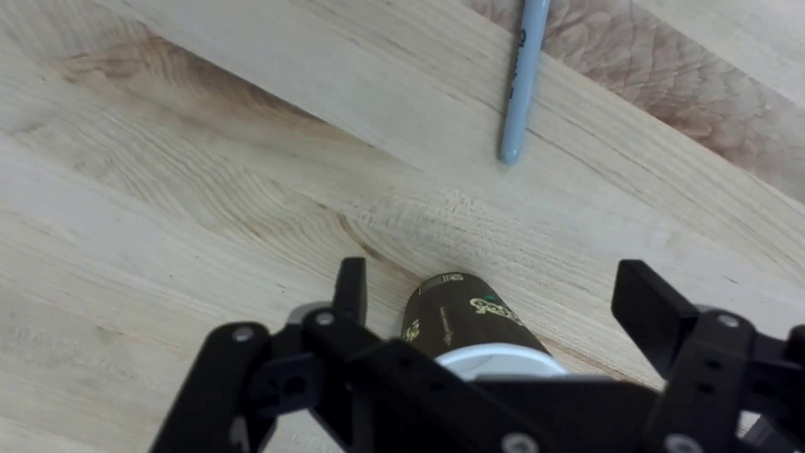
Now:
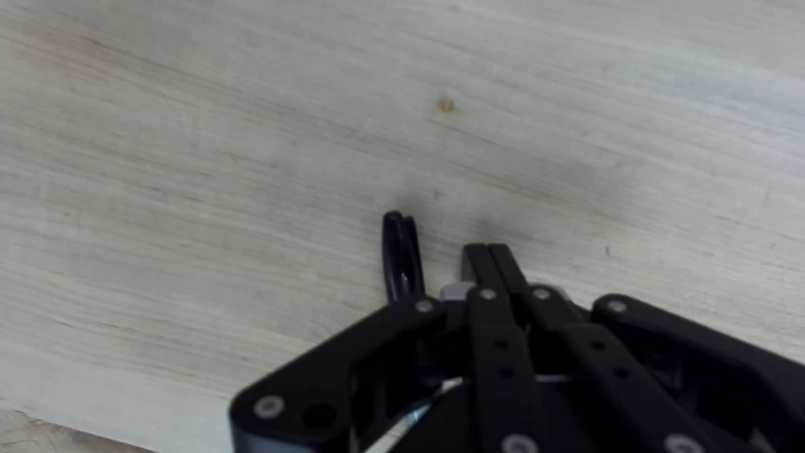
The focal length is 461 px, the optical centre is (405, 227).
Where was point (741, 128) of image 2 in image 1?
out of view
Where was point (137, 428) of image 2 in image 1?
[260, 68]
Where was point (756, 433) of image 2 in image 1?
on the gripper
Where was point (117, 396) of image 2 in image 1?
[253, 29]
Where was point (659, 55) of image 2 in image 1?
out of view
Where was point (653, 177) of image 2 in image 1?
out of view
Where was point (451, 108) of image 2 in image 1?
out of view
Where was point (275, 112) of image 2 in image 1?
out of view
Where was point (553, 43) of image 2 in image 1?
out of view
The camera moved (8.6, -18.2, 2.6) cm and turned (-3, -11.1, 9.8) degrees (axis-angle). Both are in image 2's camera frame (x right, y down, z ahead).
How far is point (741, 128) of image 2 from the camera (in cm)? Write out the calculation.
Same point in image 1: out of view, so can't triangulate
Depth by eye ≈ 15.1 cm
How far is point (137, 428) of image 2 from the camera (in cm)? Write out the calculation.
Same point in image 1: (260, 68)
Lens distortion: small
Without the rotation = (260, 68) rotated by (3, 11.1, -9.8) degrees = (326, 68)
Parallax in y = 68 - 428 = -360 px
Pixels from centre = 68 - 227 = -159 px
Depth = (focal length × move down - pixels from centre × move ahead) / parallax = (461 × (-18.2) - (-159) × 2.6) / (-360) = (-8390.2 - (-413.4)) / (-360) = -7976.8 / (-360) = 22.2 cm
